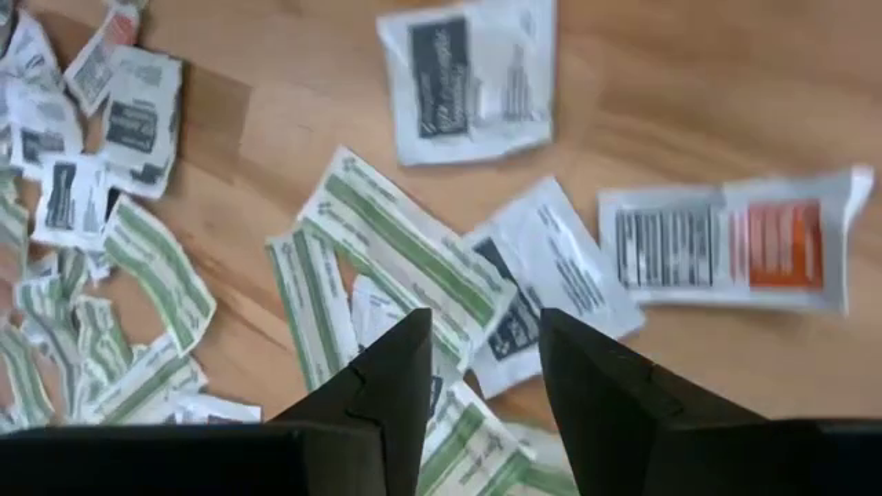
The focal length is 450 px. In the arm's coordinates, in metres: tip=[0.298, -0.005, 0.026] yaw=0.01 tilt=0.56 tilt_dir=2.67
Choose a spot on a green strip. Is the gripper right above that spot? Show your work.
Green strip: pixel (460, 290)
Where the gripper would land: (535, 299)
Error right in the image ≈ -0.025 m
Error up in the image ≈ 0.001 m
Image right, in the arm's axes = (cos(yaw), sin(yaw)) = (cos(0.01), sin(0.01)) = (1.000, 0.010)
Image up, in the arm's axes = (-sin(yaw), cos(yaw)) = (-0.010, 1.000)
Move = error right × image right + error up × image up = -0.025 × (1.000, 0.010) + 0.001 × (-0.010, 1.000) = (-0.025, 0.001) m
New position = tip + move = (0.298, -0.005) + (-0.025, 0.001) = (0.273, -0.004) m
Length of the move = √((-0.025)² + 0.001²) = 0.025 m
Lined up (within 0.02 m)? 0.025 ≥ 0.02, so no
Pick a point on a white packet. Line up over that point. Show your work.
White packet: pixel (739, 243)
Where the gripper would land: (535, 299)
Error right in the image ≈ 0.053 m
Error up in the image ≈ 0.019 m
Image right, in the arm's axes = (cos(yaw), sin(yaw)) = (cos(0.01), sin(0.01)) = (1.000, 0.010)
Image up, in the arm's axes = (-sin(yaw), cos(yaw)) = (-0.010, 1.000)
Move = error right × image right + error up × image up = 0.053 × (1.000, 0.010) + 0.019 × (-0.010, 1.000) = (0.053, 0.020) m
New position = tip + move = (0.298, -0.005) + (0.053, 0.020) = (0.351, 0.015) m
Length of the move = √(0.053² + 0.020²) = 0.057 m
Lined up already (within 0.02 m)? 0.057 ≥ 0.02, so no
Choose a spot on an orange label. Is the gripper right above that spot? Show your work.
Orange label: pixel (786, 252)
Where the gripper would land: (535, 299)
Error right in the image ≈ 0.063 m
Error up in the image ≈ 0.018 m
Image right, in the arm's axes = (cos(yaw), sin(yaw)) = (cos(0.01), sin(0.01)) = (1.000, 0.010)
Image up, in the arm's axes = (-sin(yaw), cos(yaw)) = (-0.010, 1.000)
Move = error right × image right + error up × image up = 0.063 × (1.000, 0.010) + 0.018 × (-0.010, 1.000) = (0.063, 0.019) m
New position = tip + move = (0.298, -0.005) + (0.063, 0.019) = (0.361, 0.014) m
Length of the move = √(0.063² + 0.019²) = 0.066 m
Lined up (within 0.02 m)? 0.066 ≥ 0.02, so no
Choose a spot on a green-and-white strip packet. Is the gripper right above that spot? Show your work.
Green-and-white strip packet: pixel (142, 248)
Where the gripper would land: (535, 299)
Error right in the image ≈ -0.195 m
Error up in the image ≈ 0.007 m
Image right, in the arm's axes = (cos(yaw), sin(yaw)) = (cos(0.01), sin(0.01)) = (1.000, 0.010)
Image up, in the arm's axes = (-sin(yaw), cos(yaw)) = (-0.010, 1.000)
Move = error right × image right + error up × image up = -0.195 × (1.000, 0.010) + 0.007 × (-0.010, 1.000) = (-0.195, 0.005) m
New position = tip + move = (0.298, -0.005) + (-0.195, 0.005) = (0.103, 0.000) m
Length of the move = √((-0.195)² + 0.005²) = 0.195 m
Lined up (within 0.02 m)? 0.195 ≥ 0.02, so no
